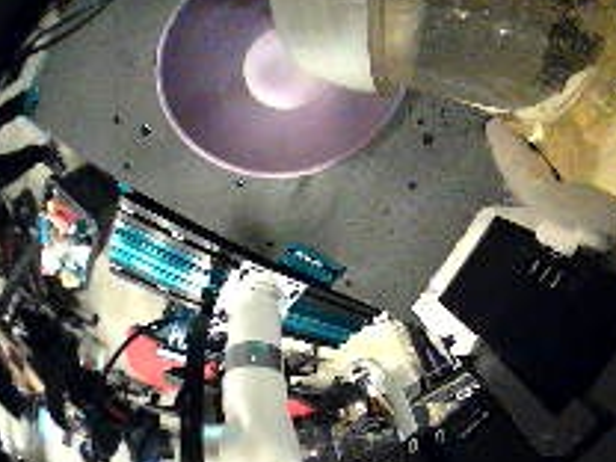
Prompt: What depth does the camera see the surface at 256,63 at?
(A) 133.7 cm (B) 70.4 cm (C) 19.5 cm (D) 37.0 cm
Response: C

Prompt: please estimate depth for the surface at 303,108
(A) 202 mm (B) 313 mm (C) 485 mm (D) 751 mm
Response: A

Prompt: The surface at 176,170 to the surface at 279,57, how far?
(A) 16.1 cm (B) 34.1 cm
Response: A

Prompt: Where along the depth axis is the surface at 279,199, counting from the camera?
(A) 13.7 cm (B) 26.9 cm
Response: B

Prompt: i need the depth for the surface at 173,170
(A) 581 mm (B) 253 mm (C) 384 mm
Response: B

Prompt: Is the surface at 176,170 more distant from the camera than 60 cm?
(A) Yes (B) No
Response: B

